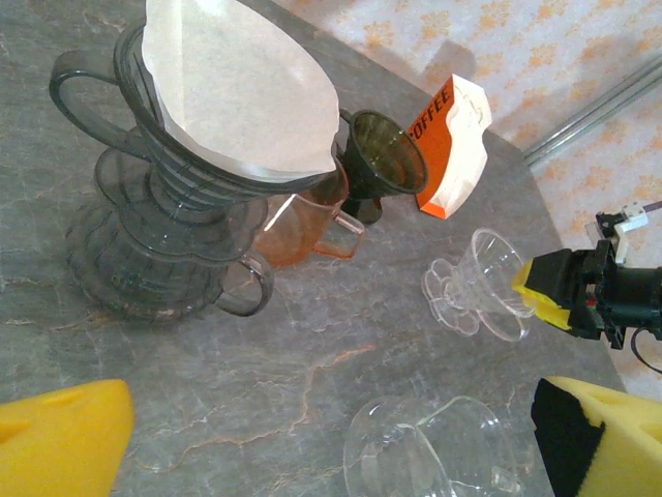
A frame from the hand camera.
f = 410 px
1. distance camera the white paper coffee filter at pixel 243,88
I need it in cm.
17.2cm
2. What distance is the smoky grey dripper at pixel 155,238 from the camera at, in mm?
213mm
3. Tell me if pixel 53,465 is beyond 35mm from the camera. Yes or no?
Yes
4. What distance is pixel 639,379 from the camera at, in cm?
69.1cm
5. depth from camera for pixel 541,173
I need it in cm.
92.9cm
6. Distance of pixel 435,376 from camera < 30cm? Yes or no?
No
